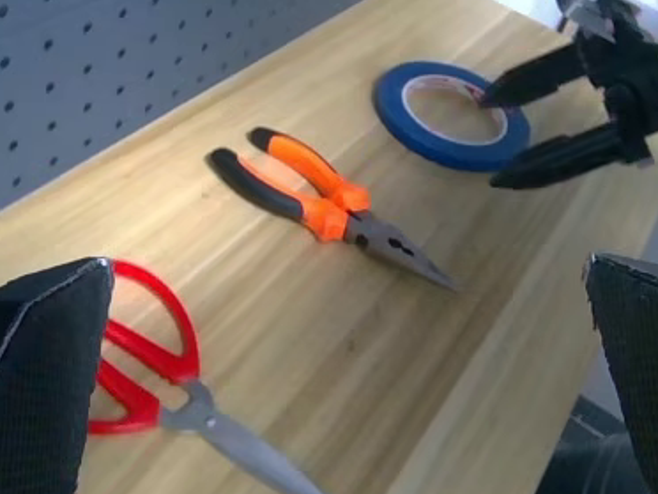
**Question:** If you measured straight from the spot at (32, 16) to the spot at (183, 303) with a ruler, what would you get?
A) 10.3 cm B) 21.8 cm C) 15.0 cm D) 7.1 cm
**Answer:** C

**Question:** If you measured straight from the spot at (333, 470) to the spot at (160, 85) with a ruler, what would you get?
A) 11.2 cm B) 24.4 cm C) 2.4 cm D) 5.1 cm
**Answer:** B

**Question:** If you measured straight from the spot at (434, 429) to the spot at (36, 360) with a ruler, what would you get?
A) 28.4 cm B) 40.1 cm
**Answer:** A

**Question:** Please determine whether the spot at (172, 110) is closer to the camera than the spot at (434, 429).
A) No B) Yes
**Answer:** A

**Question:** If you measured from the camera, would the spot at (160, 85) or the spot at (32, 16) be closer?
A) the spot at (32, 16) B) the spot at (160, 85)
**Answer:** A

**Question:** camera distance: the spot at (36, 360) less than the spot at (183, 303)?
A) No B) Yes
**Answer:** B

